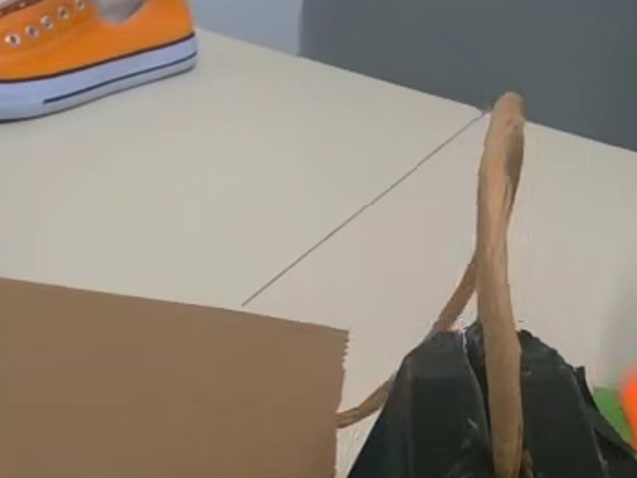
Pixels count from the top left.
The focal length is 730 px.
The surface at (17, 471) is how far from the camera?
approximately 102 mm
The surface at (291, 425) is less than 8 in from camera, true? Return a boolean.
true
